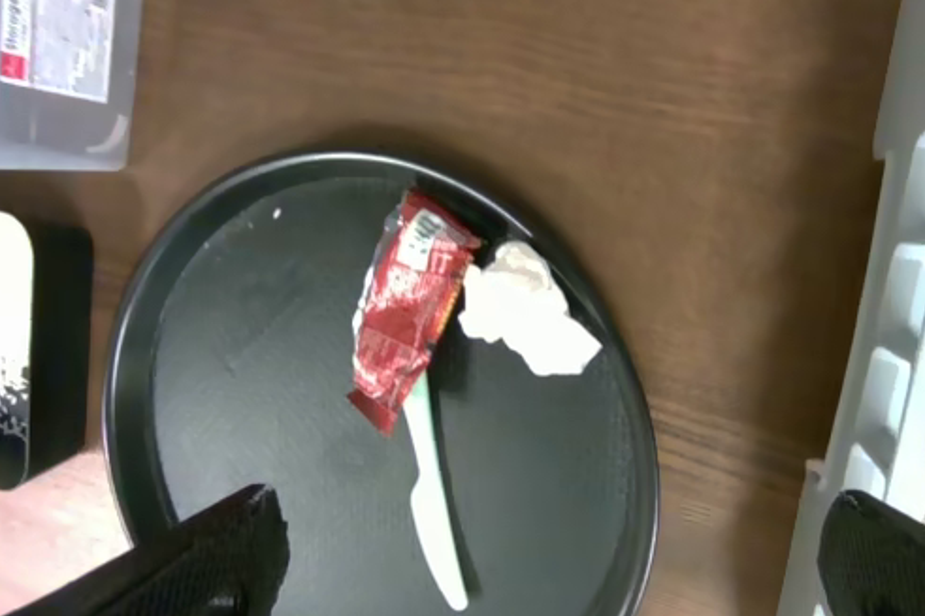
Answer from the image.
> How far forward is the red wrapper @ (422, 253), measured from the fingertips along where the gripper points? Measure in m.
0.235
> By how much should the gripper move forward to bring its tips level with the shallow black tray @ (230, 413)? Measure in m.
0.256
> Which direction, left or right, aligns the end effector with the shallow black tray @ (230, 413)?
left
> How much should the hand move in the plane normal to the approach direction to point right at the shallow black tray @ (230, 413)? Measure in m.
left: 0.213; down: 0.163
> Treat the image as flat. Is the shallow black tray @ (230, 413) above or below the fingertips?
above
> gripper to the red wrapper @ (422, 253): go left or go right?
left
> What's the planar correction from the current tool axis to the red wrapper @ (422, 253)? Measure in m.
left: 0.072; down: 0.044
